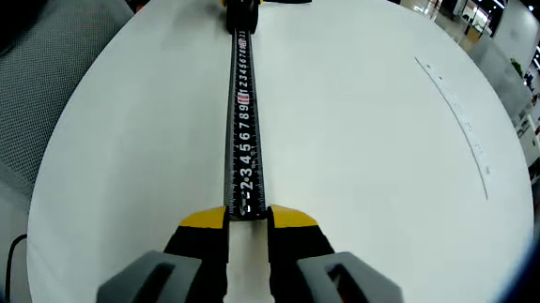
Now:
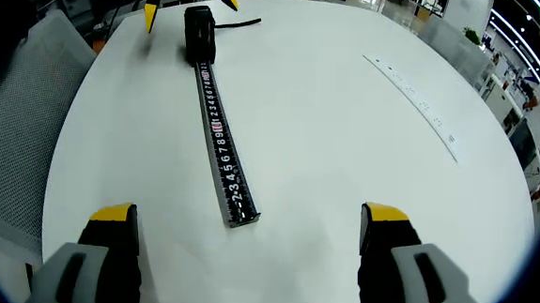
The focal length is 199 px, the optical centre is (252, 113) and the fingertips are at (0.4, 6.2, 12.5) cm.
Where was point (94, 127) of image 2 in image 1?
[115, 81]
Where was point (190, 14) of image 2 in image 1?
out of view
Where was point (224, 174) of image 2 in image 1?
[239, 154]
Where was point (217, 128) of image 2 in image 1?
[243, 101]
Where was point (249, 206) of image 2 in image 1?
[258, 200]
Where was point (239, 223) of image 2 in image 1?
[240, 218]
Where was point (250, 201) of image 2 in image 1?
[261, 194]
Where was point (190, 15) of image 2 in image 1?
out of view
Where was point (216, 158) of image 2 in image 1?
[233, 133]
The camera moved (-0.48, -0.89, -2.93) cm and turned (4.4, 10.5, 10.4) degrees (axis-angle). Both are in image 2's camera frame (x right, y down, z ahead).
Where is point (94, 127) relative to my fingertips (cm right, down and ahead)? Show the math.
Match in image 1: (115, 81)
Lens distortion: too large to triangulate
Estimated depth: about 20.0 cm
Right of the camera: about -20.7 cm
Down from the camera: about 1.7 cm
Offset = (right, down, depth) - fingertips = (-20.7, 1.7, 20.0) - (0.4, 6.2, 12.5) = (-21.1, -4.5, 7.5) cm
If I closed now, would that point be between the fingertips? no
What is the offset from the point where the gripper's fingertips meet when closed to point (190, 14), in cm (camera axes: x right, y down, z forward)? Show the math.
Match in image 1: out of view, so can't triangulate
Estimated depth: about 25.7 cm
Right of the camera: about -9.2 cm
Down from the camera: about -14.7 cm
Offset = (right, down, depth) - fingertips = (-9.2, -14.7, 25.7) - (0.4, 6.2, 12.5) = (-9.6, -20.9, 13.2) cm
If I closed now, would that point be between the fingertips? no
